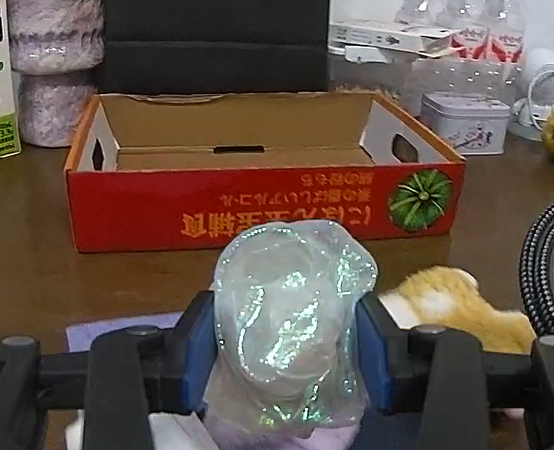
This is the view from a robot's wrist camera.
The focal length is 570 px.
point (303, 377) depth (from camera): 13.4 cm
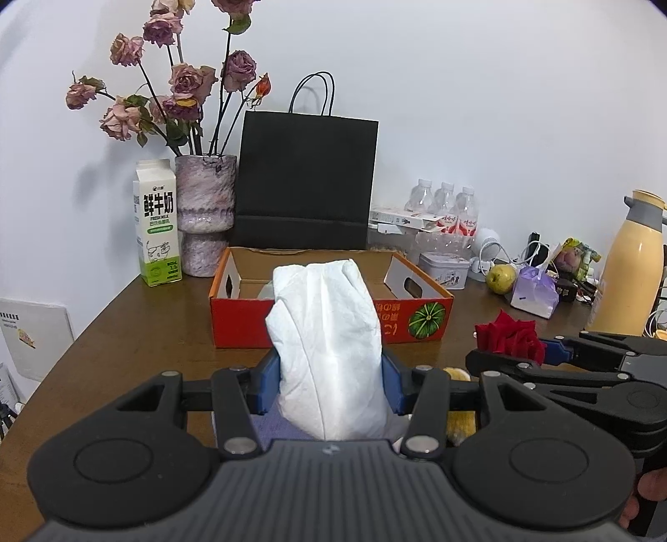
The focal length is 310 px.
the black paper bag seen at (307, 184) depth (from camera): 54.8 cm
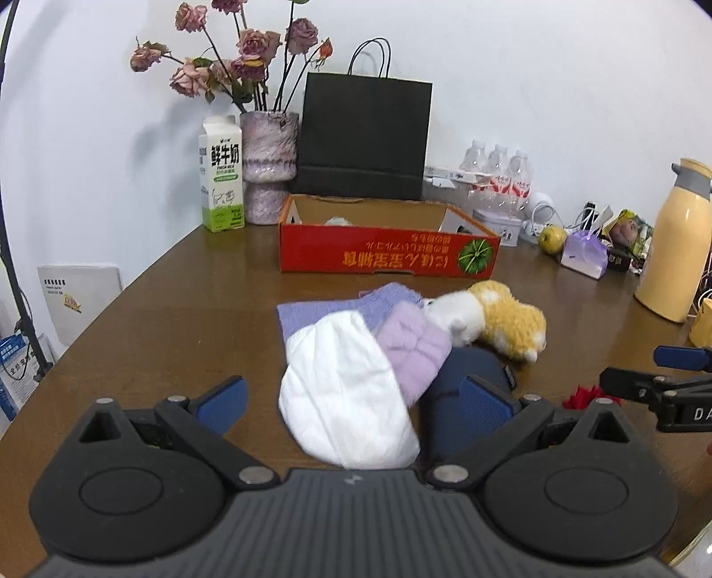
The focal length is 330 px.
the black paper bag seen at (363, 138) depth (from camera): 59.5 cm
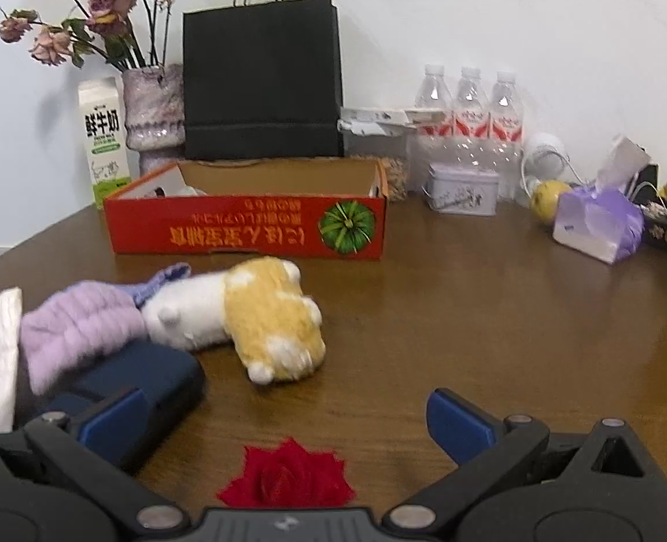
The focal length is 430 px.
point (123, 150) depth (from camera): 65.4 cm
